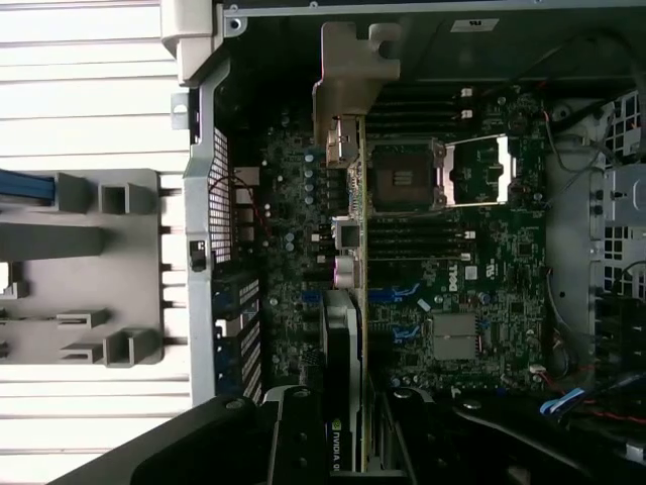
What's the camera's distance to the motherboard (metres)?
0.385
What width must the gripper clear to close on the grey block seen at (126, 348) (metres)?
0.053
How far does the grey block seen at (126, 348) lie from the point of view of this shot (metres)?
0.399
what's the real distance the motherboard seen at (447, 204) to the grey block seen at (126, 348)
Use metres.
0.350
